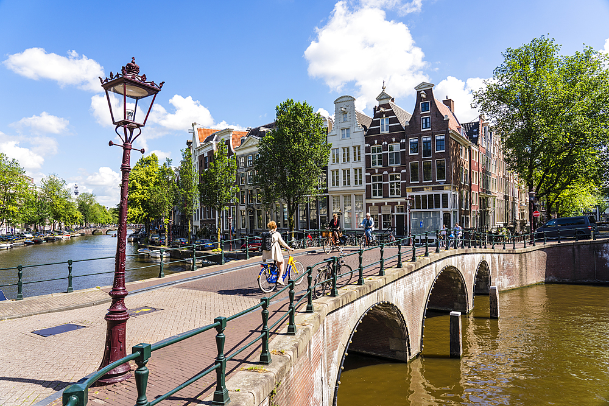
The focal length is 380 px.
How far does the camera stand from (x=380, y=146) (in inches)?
1403

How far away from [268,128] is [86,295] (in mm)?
39002

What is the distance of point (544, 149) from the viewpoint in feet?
103

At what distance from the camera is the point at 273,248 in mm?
9992

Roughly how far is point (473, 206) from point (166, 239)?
35055mm

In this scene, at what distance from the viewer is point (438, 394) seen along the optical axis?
455 inches

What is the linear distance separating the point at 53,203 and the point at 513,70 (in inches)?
3386

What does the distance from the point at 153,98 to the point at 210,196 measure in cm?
3178

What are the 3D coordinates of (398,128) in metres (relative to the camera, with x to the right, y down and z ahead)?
(8.72, -6.89, 34.88)

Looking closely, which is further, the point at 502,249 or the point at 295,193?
the point at 295,193

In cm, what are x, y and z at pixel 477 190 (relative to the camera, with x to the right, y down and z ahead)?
(1809, -134, 3941)

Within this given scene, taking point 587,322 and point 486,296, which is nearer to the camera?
point 587,322

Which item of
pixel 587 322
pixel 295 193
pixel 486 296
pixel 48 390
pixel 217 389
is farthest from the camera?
pixel 295 193

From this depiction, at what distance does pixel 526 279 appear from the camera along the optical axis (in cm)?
2656

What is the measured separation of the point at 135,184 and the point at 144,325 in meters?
51.4

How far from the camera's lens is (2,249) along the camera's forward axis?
52500mm

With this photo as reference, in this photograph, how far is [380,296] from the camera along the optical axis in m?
11.1

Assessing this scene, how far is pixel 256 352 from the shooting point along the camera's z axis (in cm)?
578

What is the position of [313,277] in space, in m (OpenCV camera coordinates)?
(0.30, 2.37, 11.99)

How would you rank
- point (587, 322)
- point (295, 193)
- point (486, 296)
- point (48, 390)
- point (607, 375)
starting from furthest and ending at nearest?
point (295, 193) > point (486, 296) > point (587, 322) > point (607, 375) > point (48, 390)

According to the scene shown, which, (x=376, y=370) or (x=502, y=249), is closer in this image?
(x=376, y=370)

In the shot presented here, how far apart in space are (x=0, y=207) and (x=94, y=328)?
62.2m

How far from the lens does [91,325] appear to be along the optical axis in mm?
8023
